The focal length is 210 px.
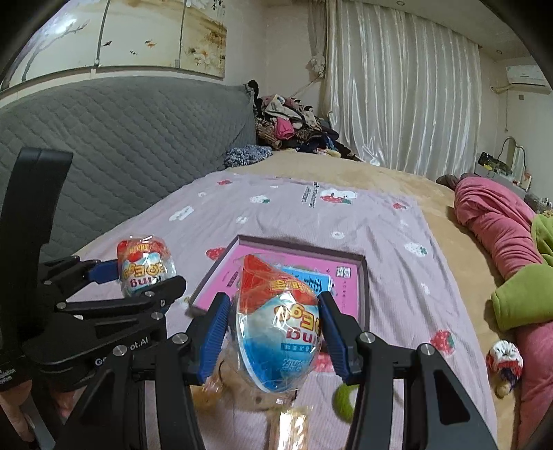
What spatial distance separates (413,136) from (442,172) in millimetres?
638

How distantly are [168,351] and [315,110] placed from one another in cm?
273.9

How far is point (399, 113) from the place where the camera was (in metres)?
1.81

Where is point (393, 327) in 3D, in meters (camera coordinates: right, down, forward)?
(0.211, 0.151, 0.312)

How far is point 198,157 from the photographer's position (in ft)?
3.33

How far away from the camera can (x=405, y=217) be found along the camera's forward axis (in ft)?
2.14

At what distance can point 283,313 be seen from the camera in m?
0.09

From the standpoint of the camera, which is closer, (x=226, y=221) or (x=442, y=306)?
(x=442, y=306)

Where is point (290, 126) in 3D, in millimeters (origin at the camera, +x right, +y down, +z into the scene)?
(139, -988, 1632)

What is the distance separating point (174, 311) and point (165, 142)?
30.68 inches

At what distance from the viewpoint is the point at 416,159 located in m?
2.03

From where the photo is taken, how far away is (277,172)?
1066mm

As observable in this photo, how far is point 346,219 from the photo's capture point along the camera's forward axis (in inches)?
24.36

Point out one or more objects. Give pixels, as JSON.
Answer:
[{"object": "small doll", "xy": [505, 363]}]

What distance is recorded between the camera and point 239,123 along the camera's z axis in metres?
1.35

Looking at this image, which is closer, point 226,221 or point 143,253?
point 143,253

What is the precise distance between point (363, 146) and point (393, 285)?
2205 millimetres

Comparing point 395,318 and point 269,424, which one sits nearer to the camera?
point 269,424
